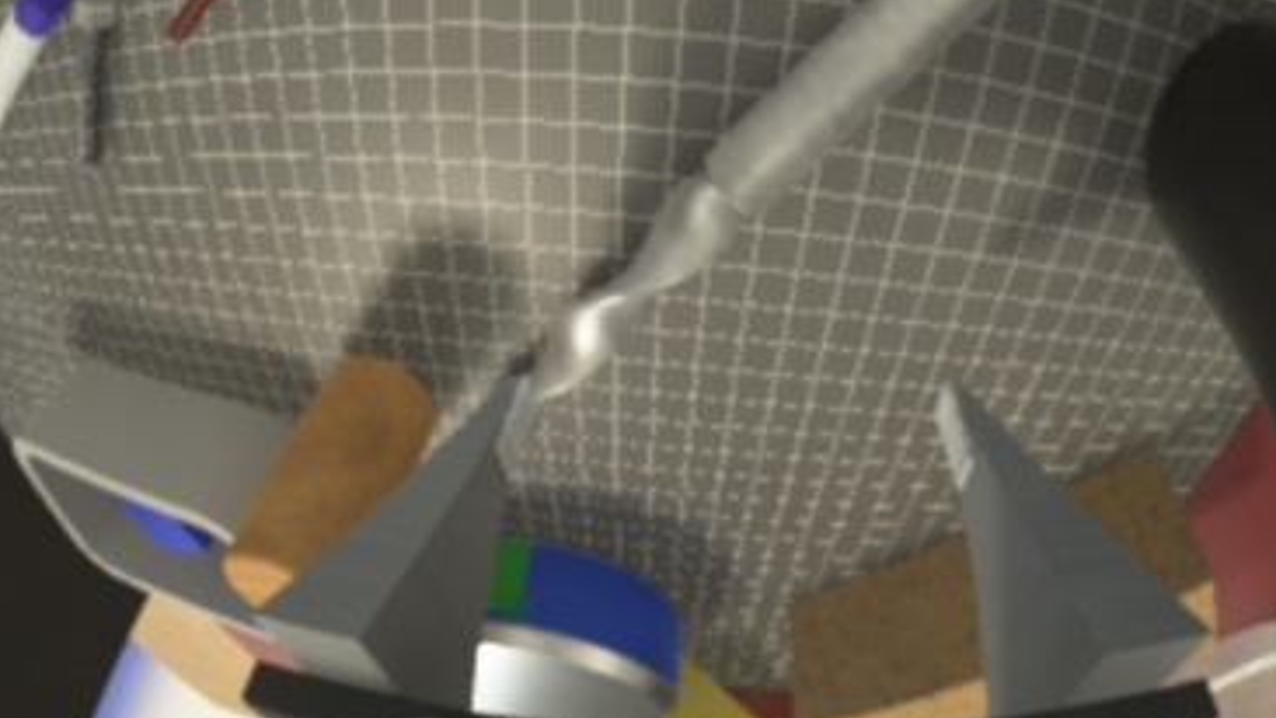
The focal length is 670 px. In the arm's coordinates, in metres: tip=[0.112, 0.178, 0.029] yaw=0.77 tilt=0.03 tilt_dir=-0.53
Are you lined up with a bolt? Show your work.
Bolt: pixel (92, 67)
Spot straight below the gripper: (737, 301)
Offset right in the picture: about -0.130 m
Offset up in the picture: about 0.060 m
Picture right, in the arm's axes = (cos(yaw), sin(yaw)) = (cos(0.77), sin(0.77)) = (0.718, 0.696)
Picture up, in the arm's axes = (-sin(yaw), cos(yaw)) = (-0.696, 0.718)
Move = offset right * picture right + offset up * picture up = -0.130 * (0.718, 0.696) + 0.060 * (-0.696, 0.718) = (-0.135, -0.047) m
New position = tip + move = (0.112, 0.178) + (-0.135, -0.047) = (-0.023, 0.131) m
Distance to move = sqrt((-0.135)^2 + (-0.047)^2) = 0.143 m
Lined up (within 0.02 m)? 0.143 >= 0.02, so no
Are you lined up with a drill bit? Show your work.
Drill bit: pixel (800, 127)
Spot straight below the gripper: (737, 301)
Offset right in the picture: about 0.008 m
Offset up in the picture: about 0.038 m
Picture right, in the arm's axes = (cos(yaw), sin(yaw)) = (cos(0.77), sin(0.77)) = (0.718, 0.696)
Picture up, in the arm's axes = (-sin(yaw), cos(yaw)) = (-0.696, 0.718)
Move = offset right * picture right + offset up * picture up = 0.008 * (0.718, 0.696) + 0.038 * (-0.696, 0.718) = (-0.021, 0.033) m
New position = tip + move = (0.112, 0.178) + (-0.021, 0.033) = (0.091, 0.211) m
Distance to move = sqrt((-0.021)^2 + 0.033^2) = 0.039 m
Lined up (within 0.02 m)? 0.039 >= 0.02, so no
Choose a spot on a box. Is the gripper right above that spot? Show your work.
Box: pixel (925, 615)
Spot straight below the gripper: (737, 301)
Offset right in the picture: about 0.051 m
Offset up in the picture: about -0.084 m
Picture right, in the arm's axes = (cos(yaw), sin(yaw)) = (cos(0.77), sin(0.77)) = (0.718, 0.696)
Picture up, in the arm's axes = (-sin(yaw), cos(yaw)) = (-0.696, 0.718)
Move = offset right * picture right + offset up * picture up = 0.051 * (0.718, 0.696) + (-0.084) * (-0.696, 0.718) = (0.095, -0.025) m
New position = tip + move = (0.112, 0.178) + (0.095, -0.025) = (0.207, 0.153) m
Distance to move = sqrt(0.095^2 + (-0.025)^2) = 0.098 m
Lined up (within 0.02 m)? 0.098 >= 0.02, so no
